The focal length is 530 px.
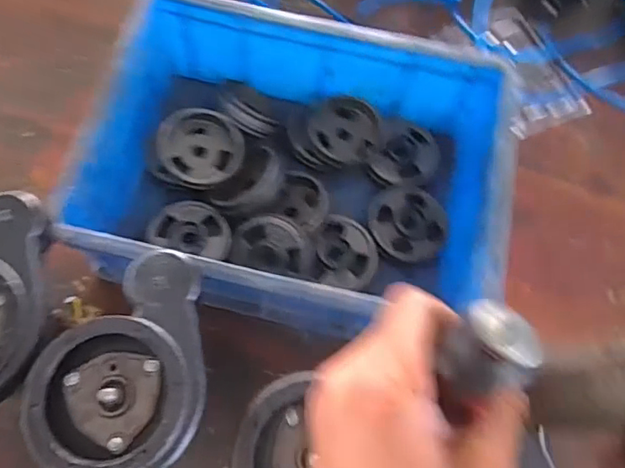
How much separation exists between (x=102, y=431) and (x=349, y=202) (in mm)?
356

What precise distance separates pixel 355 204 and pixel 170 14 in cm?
29.3

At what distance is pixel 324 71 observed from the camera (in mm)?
621

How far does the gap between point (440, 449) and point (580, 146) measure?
633 mm

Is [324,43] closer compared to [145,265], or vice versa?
[145,265]

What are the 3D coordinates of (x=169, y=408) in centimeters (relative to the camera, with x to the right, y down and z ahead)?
(-10.1, 12.3, 37.5)

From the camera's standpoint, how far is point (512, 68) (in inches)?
22.05

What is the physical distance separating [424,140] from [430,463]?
1.644 feet

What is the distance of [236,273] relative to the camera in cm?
43.1

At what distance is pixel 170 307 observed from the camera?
0.397 m

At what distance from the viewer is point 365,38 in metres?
0.564

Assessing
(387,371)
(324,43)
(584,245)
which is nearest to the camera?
(387,371)

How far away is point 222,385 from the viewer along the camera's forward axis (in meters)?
0.553

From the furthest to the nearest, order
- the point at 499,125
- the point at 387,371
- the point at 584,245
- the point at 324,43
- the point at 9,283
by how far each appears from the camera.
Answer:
the point at 584,245, the point at 324,43, the point at 499,125, the point at 9,283, the point at 387,371

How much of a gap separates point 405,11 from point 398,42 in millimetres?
199

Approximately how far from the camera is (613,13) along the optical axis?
74.2 cm

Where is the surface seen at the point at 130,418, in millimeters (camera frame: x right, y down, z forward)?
(-132, 134, 386)

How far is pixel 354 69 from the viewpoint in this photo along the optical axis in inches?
23.94

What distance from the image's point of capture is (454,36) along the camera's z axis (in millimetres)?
733

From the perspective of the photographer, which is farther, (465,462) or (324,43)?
(324,43)

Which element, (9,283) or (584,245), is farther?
(584,245)

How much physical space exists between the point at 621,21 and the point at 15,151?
826mm

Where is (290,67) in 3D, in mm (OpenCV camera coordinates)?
(-27, -199, 623)
